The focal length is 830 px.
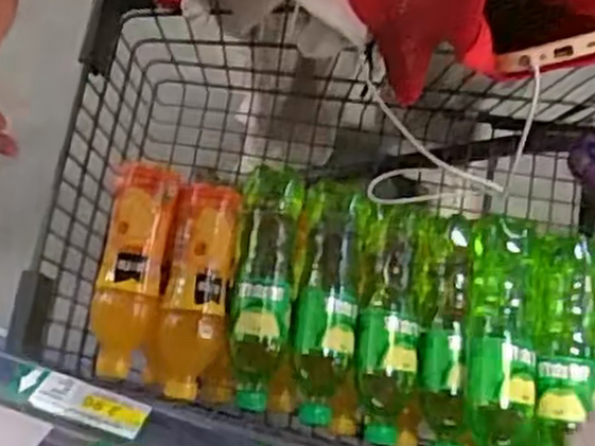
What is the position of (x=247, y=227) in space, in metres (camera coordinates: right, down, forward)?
(-0.050, 0.004, 0.829)

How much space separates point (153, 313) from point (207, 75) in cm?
26.8

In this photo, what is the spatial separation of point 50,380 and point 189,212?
0.913 feet

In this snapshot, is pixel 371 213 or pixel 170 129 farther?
pixel 170 129

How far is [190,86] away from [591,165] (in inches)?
17.61

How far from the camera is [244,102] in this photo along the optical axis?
94.1 centimetres

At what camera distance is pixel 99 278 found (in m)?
0.80

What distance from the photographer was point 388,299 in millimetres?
816

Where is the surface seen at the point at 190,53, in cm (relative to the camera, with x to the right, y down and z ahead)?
(-10.9, -17.3, 83.8)

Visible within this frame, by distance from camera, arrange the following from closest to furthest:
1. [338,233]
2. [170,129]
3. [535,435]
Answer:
[535,435], [338,233], [170,129]

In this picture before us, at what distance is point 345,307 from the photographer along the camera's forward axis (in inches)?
31.86

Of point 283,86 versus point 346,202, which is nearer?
point 346,202

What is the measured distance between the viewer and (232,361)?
79.0cm

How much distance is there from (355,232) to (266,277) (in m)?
0.10

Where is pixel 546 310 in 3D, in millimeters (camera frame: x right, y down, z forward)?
(233, 82, 791)

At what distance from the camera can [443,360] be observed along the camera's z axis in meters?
0.80

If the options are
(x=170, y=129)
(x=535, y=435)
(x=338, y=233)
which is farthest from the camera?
(x=170, y=129)

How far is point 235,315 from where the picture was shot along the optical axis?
0.80m

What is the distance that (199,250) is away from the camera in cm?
80.0

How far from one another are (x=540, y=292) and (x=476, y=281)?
0.200 feet

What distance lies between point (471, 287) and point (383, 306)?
86 mm

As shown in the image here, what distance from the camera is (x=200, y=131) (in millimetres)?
934
